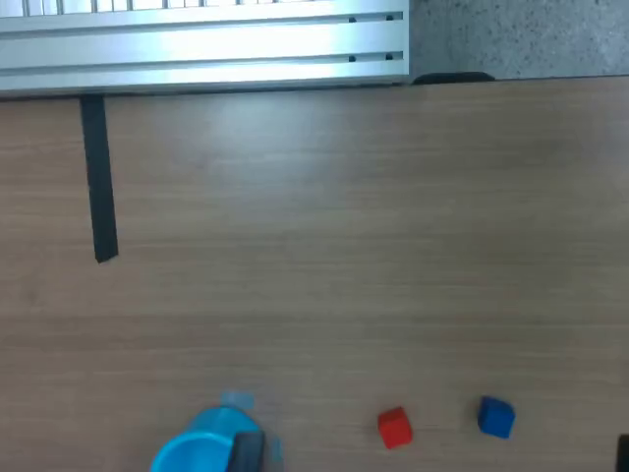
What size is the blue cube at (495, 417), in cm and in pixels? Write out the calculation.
True size ≈ 3.2 cm
Opposite edges: (491, 435), (500, 401)
Size in the image = √((500 - 491)² + (435 - 401)²) = 35 px
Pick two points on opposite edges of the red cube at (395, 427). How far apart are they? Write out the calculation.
True size ≈ 2.7 cm
Opposite edges: (381, 433), (409, 423)
Size in the image = √((409 - 381)² + (433 - 423)²) = 30 px
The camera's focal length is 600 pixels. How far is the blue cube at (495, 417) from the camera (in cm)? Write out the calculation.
Distance from the camera = focal length · true size / size in the image = 600 · 3.2 / 35 = 54.9 cm
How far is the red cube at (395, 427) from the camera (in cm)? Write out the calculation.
Distance from the camera = focal length · true size / size in the image = 600 · 2.7 / 30 = 54.0 cm
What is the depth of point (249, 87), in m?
0.51
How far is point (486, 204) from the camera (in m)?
0.55
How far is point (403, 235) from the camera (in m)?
0.56
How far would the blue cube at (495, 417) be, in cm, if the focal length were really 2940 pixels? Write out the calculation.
Distance from the camera = focal length · true size / size in the image = 2940 · 3.2 / 35 = 268.8 cm
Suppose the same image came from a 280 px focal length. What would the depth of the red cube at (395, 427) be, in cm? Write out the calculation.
Distance from the camera = focal length · true size / size in the image = 280 · 2.7 / 30 = 25.2 cm
